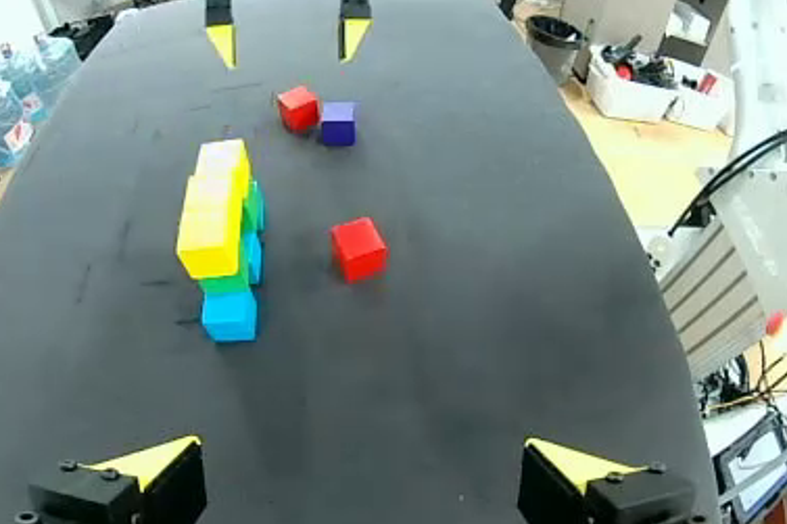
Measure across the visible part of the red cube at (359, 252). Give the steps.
True size ≈ 4.2 cm
Endpoints: (349, 221), (368, 277)
Apparent size = √((368 − 349)² + (277 − 221)²) = 59 px
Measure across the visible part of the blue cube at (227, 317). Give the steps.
True size ≈ 3.7 cm
Endpoints: (201, 319), (255, 315)
Apparent size = √((255 − 201)² + (319 − 315)²) = 54 px
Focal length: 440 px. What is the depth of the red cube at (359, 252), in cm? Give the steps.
Distance from the camera = focal length × true size ÷ apparent size = 440 × 4.2 ÷ 59 = 31.3 cm
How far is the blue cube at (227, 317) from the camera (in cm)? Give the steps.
Distance from the camera = focal length × true size ÷ apparent size = 440 × 3.7 ÷ 54 = 30.1 cm
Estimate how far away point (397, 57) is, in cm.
49.6
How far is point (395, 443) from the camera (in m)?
0.263
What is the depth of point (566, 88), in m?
1.750
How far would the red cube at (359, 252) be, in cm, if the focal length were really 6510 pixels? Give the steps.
Distance from the camera = focal length × true size ÷ apparent size = 6510 × 4.2 ÷ 59 = 463.4 cm
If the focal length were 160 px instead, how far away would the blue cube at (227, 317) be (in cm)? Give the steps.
Distance from the camera = focal length × true size ÷ apparent size = 160 × 3.7 ÷ 54 = 11.0 cm
